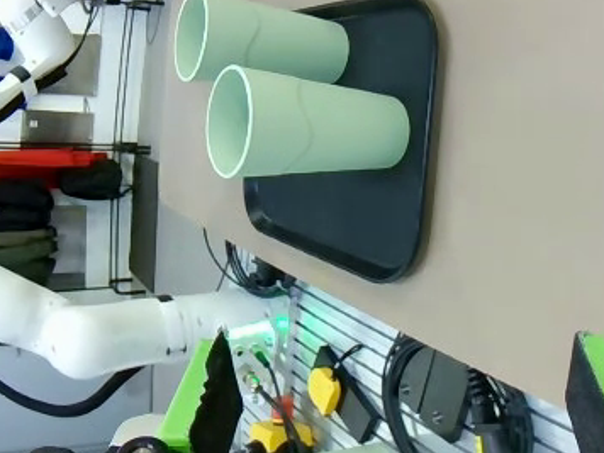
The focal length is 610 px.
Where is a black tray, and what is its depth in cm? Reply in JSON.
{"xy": [357, 219], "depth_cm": 59.9}
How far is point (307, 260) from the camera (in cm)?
66.7
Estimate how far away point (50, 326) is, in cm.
80.1
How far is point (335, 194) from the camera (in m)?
0.633
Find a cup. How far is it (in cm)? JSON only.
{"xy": [274, 123], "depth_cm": 44.2}
